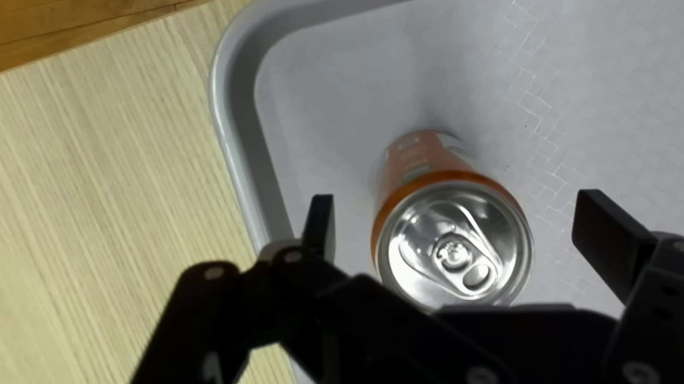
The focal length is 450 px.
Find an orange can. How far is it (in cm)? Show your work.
Position in the image: (452, 236)
Opposite edges: (376, 213), (530, 232)
Size in the image = √((530 − 376)² + (232 − 213)²) = 155 px
Real size ≈ 5.3 cm
Depth = focal length × real size ÷ size in the image = 450 × 5.3 ÷ 155 = 15.4 cm
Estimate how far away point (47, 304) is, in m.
0.281
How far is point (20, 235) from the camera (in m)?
0.271
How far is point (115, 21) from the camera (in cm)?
101.0
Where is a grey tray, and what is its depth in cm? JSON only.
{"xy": [574, 61], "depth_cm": 23.7}
